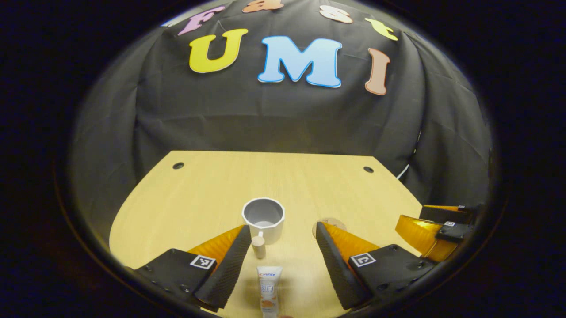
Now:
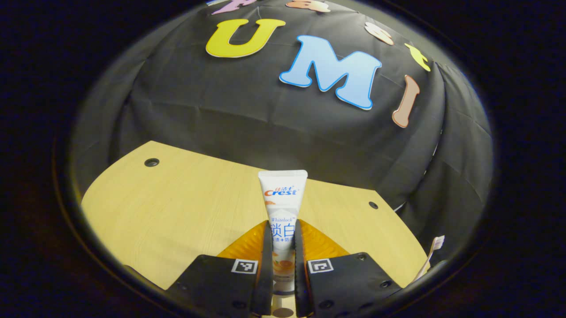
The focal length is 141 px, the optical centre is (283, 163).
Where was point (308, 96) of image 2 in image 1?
[285, 88]
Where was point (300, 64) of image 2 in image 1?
[271, 64]
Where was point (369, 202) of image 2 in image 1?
[364, 167]
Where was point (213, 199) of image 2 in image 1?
[229, 177]
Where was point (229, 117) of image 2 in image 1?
[229, 118]
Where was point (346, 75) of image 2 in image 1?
[311, 63]
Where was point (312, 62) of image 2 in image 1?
[280, 60]
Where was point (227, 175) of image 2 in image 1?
[238, 161]
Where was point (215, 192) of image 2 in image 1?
[230, 173]
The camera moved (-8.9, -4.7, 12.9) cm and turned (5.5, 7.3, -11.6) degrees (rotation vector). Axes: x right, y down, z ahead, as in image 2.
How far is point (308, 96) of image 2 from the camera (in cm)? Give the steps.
In image 1: (285, 88)
Lens distortion: too large to triangulate
Estimated depth: about 47.1 cm
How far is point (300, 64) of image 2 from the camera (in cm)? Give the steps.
In image 1: (271, 64)
Lens distortion: too large to triangulate
Estimated depth: about 40.9 cm
